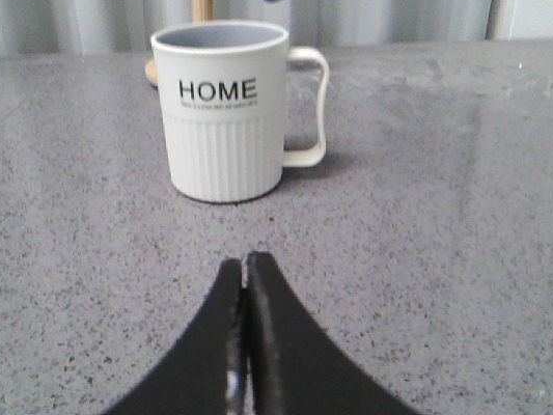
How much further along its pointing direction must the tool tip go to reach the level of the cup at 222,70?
Still 0.175 metres.
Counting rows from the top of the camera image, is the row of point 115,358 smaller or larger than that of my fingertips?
The row number is larger for point 115,358.
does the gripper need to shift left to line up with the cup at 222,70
yes
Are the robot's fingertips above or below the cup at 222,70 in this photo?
In the photo, the robot's fingertips are below the cup at 222,70.
